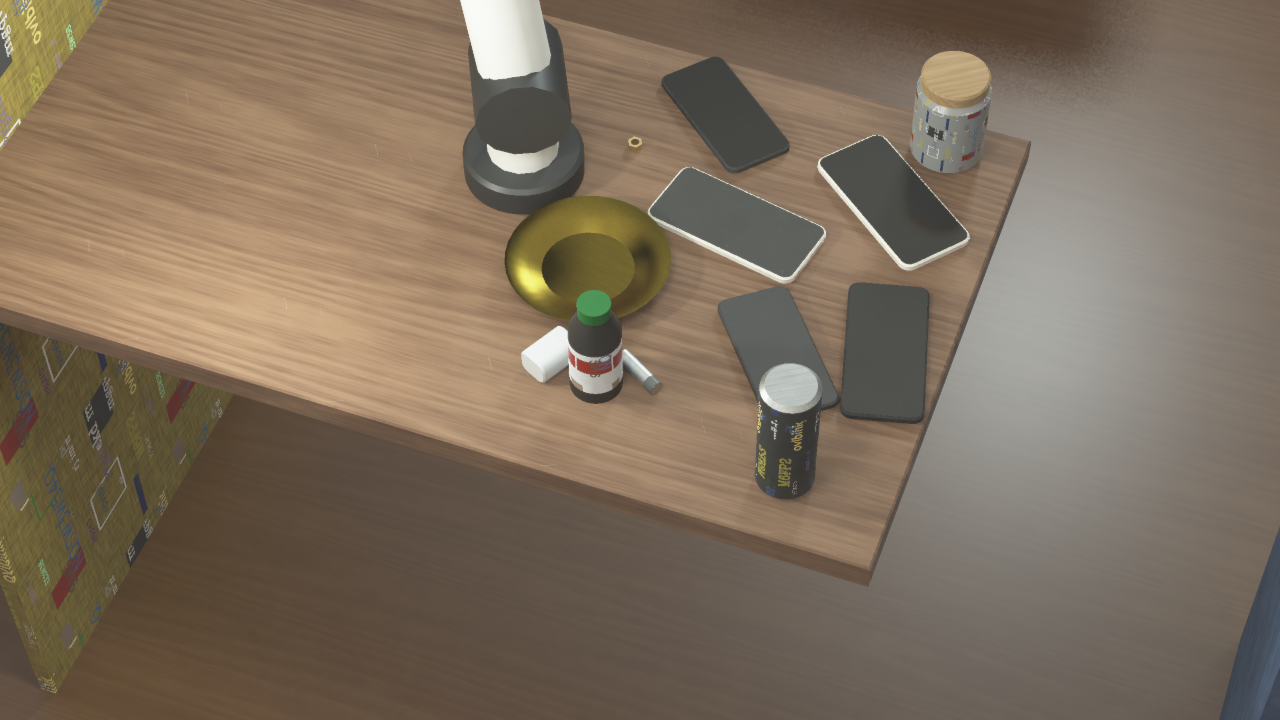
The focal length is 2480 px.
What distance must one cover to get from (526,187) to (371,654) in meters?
0.815

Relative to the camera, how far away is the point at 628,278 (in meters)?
2.323

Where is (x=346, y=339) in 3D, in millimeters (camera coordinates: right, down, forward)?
(-270, -19, 2285)

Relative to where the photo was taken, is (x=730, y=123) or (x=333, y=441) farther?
(x=333, y=441)

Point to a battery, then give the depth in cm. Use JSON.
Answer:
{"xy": [641, 373], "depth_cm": 224.1}

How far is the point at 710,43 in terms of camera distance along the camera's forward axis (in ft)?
11.739

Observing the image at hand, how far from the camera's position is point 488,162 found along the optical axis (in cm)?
237.3

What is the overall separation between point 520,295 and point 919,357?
1.217 ft

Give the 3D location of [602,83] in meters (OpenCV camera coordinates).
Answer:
(-0.038, -0.277, 2.485)

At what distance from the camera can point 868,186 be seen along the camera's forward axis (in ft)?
7.831

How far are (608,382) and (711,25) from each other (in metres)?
1.479

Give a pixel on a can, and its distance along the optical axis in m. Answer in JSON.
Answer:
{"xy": [787, 431], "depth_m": 2.087}

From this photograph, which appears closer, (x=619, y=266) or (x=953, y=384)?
(x=619, y=266)

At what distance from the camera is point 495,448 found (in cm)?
220.7

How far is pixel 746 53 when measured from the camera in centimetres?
356.5

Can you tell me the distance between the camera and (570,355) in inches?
86.76

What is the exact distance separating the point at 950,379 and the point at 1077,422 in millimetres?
171

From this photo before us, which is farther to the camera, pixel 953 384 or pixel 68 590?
pixel 953 384

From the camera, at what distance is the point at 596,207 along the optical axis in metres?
2.363
